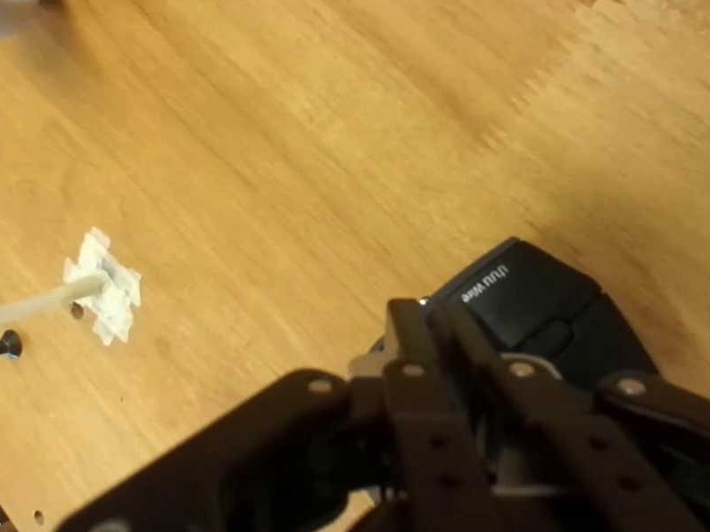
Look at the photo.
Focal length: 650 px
spatial distance the small dark screw seen at (4, 345) to the spot at pixel (175, 281) ... 13 centimetres
the small dark screw seen at (4, 345) z-depth ... 33 centimetres
the spot at pixel (255, 201) distance from viewpoint ... 25 centimetres
distance camera to the spot at pixel (429, 455) ... 10 centimetres
the spot at pixel (308, 402) distance to camera ... 11 centimetres
the spot at pixel (507, 192) z distance from camera ... 20 centimetres
camera range to the spot at pixel (127, 104) ... 27 centimetres
